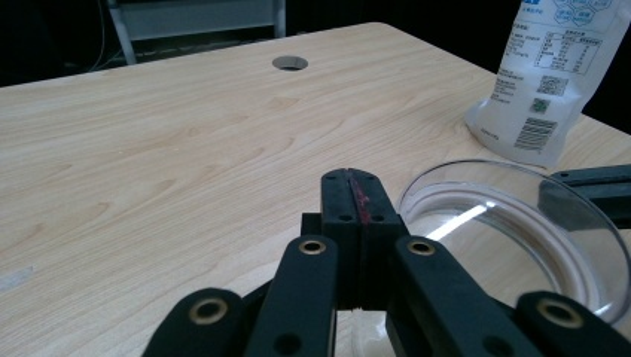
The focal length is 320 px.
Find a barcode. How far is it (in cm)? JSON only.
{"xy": [537, 130], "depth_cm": 29.3}
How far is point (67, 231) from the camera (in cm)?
22.6
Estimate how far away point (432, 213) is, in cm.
14.1
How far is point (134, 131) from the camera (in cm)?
31.2
